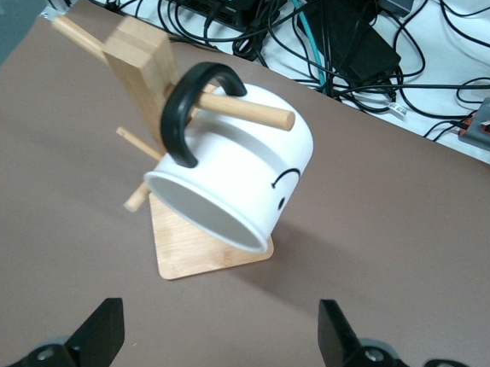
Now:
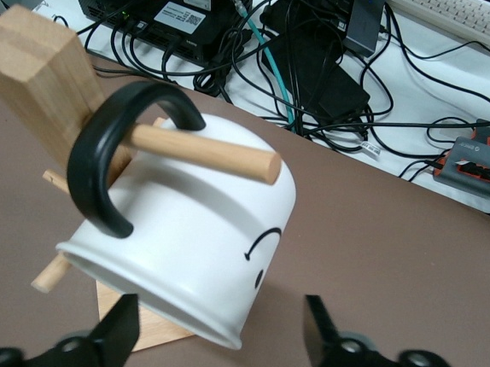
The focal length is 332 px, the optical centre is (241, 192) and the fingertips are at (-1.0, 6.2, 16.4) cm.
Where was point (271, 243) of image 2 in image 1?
[291, 179]
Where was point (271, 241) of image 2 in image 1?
[291, 178]
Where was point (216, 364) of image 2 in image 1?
[249, 290]
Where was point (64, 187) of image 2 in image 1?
[132, 140]
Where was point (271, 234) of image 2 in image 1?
[291, 172]
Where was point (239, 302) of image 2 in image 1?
[267, 215]
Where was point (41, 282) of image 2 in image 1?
[130, 203]
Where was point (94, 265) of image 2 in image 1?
[174, 185]
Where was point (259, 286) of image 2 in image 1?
[281, 209]
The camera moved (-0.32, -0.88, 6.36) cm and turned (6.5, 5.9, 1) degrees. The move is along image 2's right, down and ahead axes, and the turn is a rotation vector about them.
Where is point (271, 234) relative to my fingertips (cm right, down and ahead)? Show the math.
Same point in image 1: (291, 172)
Lens distortion: small
Corrected for the turn = (291, 172) rotated by (-6.5, -5.9, -1) degrees = (256, 209)
Disparity in y = 209 - 234 = -25 px
Pixels from centre = 209 - 192 = 17 px
Depth = (focal length * move down - pixels from centre * move ahead) / disparity = (332 * (-0.88) - 17 * 6.36) / (-25) = (-292.16 - 108.12) / (-25) = -400.28 / (-25) = 16.0 cm
Right of the camera = (x - centre x) * depth / focal length = (271 - 241) * 16.0 / 332 = 1.4 cm
Down from the camera = (y - centre y) * depth / focal length = (234 - 192) * 16.0 / 332 = 2.0 cm
Offset = (right, down, depth) - fingertips = (1.4, 2.0, 16.0) - (-1.0, 6.2, 16.4) = (2.4, -4.2, -0.4) cm
Is that point where the fingertips would close? no
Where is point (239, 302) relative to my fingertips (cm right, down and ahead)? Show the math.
Same point in image 1: (267, 215)
Lens distortion: small
Corrected for the turn = (267, 215) rotated by (-6.5, -5.9, -1) degrees = (234, 253)
Disparity in y = 253 - 302 = -49 px
Pixels from centre = 253 - 192 = 61 px
Depth = (focal length * move down - pixels from centre * move ahead) / disparity = (332 * (-0.88) - 61 * 6.36) / (-49) = (-292.16 - 387.96) / (-49) = -680.12 / (-49) = 13.9 cm
Right of the camera = (x - centre x) * depth / focal length = (239 - 241) * 13.9 / 332 = -0.1 cm
Down from the camera = (y - centre y) * depth / focal length = (302 - 192) * 13.9 / 332 = 4.6 cm
Offset = (right, down, depth) - fingertips = (-0.1, 4.6, 13.9) - (-1.0, 6.2, 16.4) = (0.9, -1.6, -2.5) cm
Is that point where the fingertips would close? no
